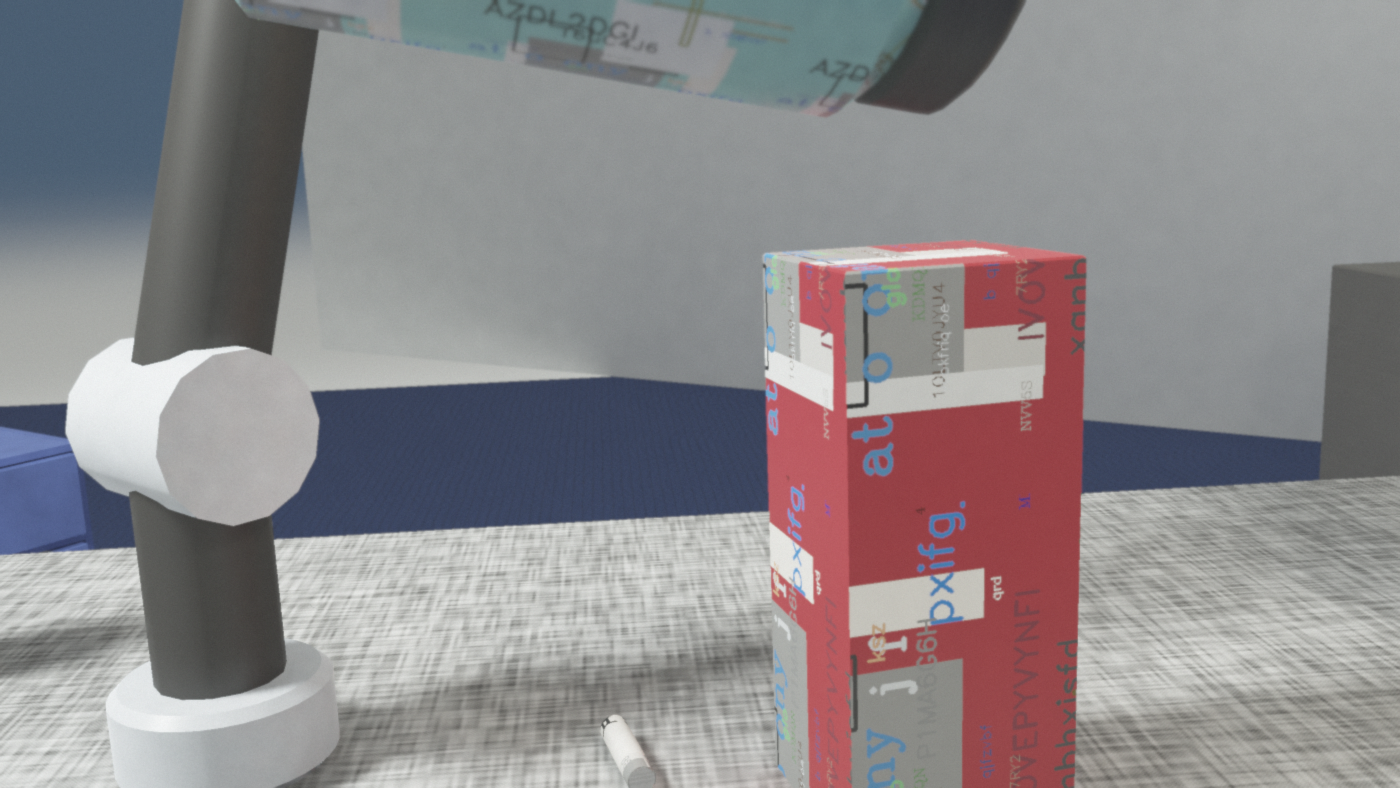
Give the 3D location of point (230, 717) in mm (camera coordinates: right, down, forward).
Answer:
(-163, 113, 449)

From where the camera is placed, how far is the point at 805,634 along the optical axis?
0.425 m

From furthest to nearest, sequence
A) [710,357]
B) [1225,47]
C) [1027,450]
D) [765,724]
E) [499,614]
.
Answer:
[710,357] → [1225,47] → [499,614] → [765,724] → [1027,450]

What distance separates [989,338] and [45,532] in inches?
57.60

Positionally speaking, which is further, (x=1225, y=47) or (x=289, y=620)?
(x=1225, y=47)

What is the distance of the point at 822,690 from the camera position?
41.4 centimetres

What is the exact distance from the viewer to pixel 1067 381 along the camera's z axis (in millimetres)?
392

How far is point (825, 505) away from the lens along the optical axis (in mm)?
397

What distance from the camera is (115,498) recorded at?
354.0 cm

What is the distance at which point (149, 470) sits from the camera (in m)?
0.428

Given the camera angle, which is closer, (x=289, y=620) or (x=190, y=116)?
(x=190, y=116)

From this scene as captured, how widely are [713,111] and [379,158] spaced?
1.748 m

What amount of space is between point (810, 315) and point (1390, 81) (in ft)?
11.856

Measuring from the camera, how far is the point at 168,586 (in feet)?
1.483

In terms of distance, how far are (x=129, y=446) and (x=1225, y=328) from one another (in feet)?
12.355

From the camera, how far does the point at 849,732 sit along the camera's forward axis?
394mm

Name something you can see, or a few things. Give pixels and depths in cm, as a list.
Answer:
- box [925,513]: 38.7 cm

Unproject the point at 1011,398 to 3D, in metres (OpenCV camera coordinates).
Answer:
(0.094, 0.001, 0.388)
